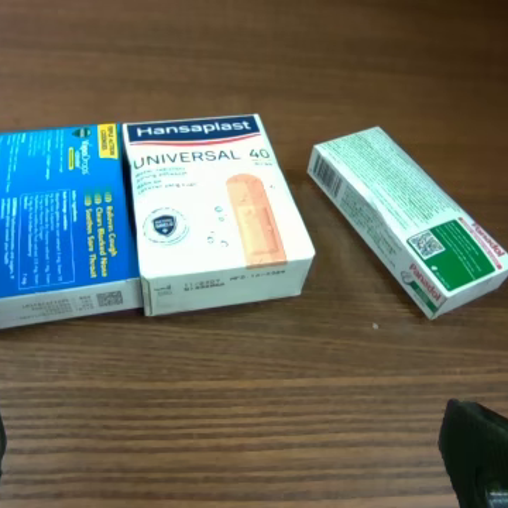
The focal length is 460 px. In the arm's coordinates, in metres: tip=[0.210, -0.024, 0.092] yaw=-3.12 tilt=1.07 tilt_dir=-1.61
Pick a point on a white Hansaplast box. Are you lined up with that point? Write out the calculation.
White Hansaplast box: at (225, 240)
Where the gripper would land, going straight down: (206, 502)
Error right in the picture ≈ 0.002 m
Error up in the picture ≈ 0.101 m
Picture right, in the arm's axes = (cos(yaw), sin(yaw)) = (cos(-3.12), sin(-3.12)) = (-1.000, -0.022)
Picture up, in the arm's axes = (-sin(yaw), cos(yaw)) = (0.022, -1.000)
Move = error right * picture right + error up * picture up = 0.002 * (-1.000, -0.022) + 0.101 * (0.022, -1.000) = (0.000, -0.101) m
Goal = tip + move = (0.210, -0.024) + (0.000, -0.101) = (0.210, -0.125) m
Distance to move = sqrt(0.000^2 + (-0.101)^2) = 0.101 m
Lined up (within 0.02 m)? 0.101 >= 0.02, so no
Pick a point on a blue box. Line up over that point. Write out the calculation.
Blue box: at (45, 268)
Where the gripper would land, going straight down: (206, 502)
Error right in the picture ≈ -0.076 m
Error up in the picture ≈ 0.087 m
Picture right, in the arm's axes = (cos(yaw), sin(yaw)) = (cos(-3.12), sin(-3.12)) = (-1.000, -0.022)
Picture up, in the arm's axes = (-sin(yaw), cos(yaw)) = (0.022, -1.000)
Move = error right * picture right + error up * picture up = -0.076 * (-1.000, -0.022) + 0.087 * (0.022, -1.000) = (0.078, -0.085) m
Goal = tip + move = (0.210, -0.024) + (0.078, -0.085) = (0.288, -0.109) m
Distance to move = sqrt(0.078^2 + (-0.085)^2) = 0.115 m
Lined up to begin with (within 0.02 m)? 0.115 >= 0.02, so no
